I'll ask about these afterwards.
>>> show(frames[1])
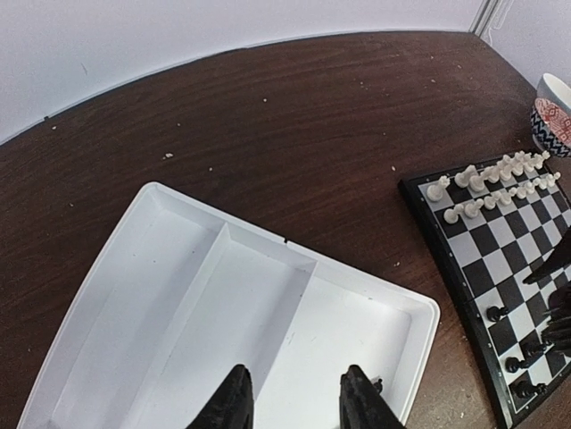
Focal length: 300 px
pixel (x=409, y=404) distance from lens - 7.0 inches.
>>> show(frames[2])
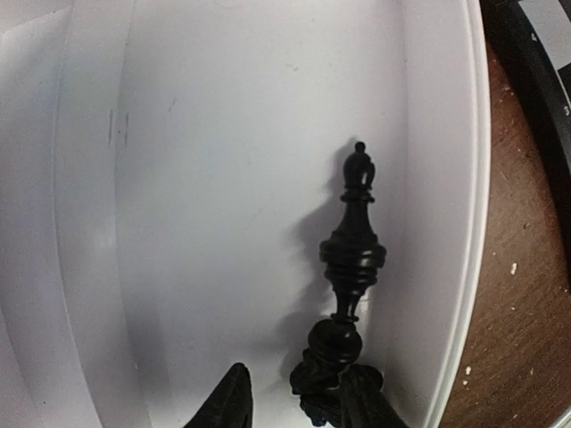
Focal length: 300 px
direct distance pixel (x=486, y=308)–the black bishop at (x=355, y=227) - 3.0 inches.
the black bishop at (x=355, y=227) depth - 3.3 inches.
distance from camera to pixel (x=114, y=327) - 3.5 inches.
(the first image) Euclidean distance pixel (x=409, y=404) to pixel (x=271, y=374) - 4.3 inches.
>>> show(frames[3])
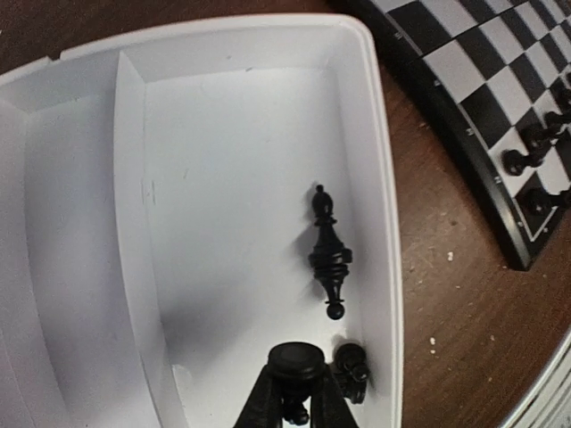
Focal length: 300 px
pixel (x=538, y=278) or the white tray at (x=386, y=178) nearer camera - The white tray at (x=386, y=178).
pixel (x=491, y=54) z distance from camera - 5.6 inches.
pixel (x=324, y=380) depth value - 3.1 inches.
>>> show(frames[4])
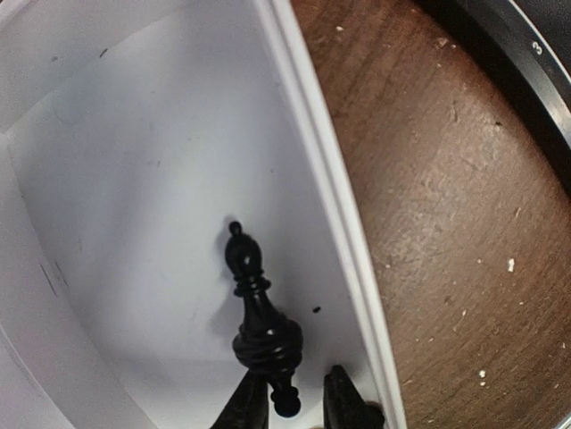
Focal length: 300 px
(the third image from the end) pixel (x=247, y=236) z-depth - 3.7 inches.
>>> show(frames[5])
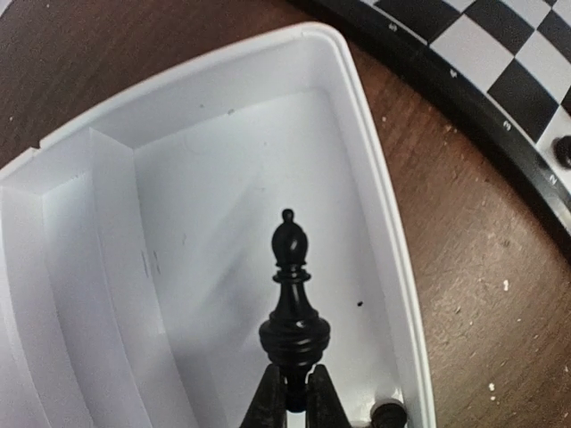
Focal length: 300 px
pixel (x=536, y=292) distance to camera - 4.2 inches.
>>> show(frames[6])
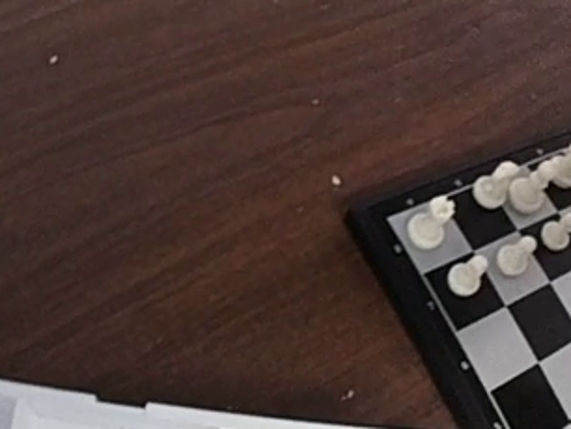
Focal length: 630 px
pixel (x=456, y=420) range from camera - 10.7 inches.
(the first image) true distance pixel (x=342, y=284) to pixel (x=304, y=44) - 15.3 inches.
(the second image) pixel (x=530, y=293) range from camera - 4.2 inches.
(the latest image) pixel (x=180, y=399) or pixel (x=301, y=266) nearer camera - Pixel (x=180, y=399).
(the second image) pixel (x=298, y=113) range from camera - 3.5 inches.
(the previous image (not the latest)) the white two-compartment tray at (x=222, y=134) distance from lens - 5.0 inches.
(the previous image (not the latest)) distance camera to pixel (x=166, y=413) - 4.1 inches.
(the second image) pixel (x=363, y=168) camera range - 3.4 inches.
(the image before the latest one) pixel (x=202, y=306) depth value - 4.9 inches.
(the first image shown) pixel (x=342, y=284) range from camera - 9.8 inches.
